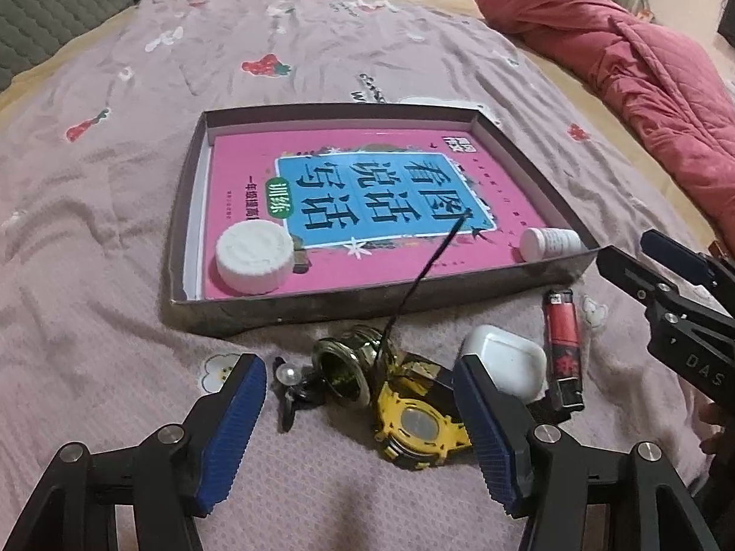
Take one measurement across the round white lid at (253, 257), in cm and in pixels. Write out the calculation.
True size ≈ 4.9 cm
Endpoints: (214, 260), (294, 254)
Size in pixels = √((294 - 214)² + (260 - 254)²) = 80 px
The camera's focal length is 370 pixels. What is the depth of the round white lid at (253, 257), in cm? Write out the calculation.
Distance from the camera = focal length · true size / size in pixels = 370 · 4.9 / 80 = 22.7 cm
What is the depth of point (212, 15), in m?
0.58
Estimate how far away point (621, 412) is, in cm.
20.1
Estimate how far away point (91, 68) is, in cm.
40.2
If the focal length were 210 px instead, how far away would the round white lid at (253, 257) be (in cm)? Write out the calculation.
Distance from the camera = focal length · true size / size in pixels = 210 · 4.9 / 80 = 12.9 cm
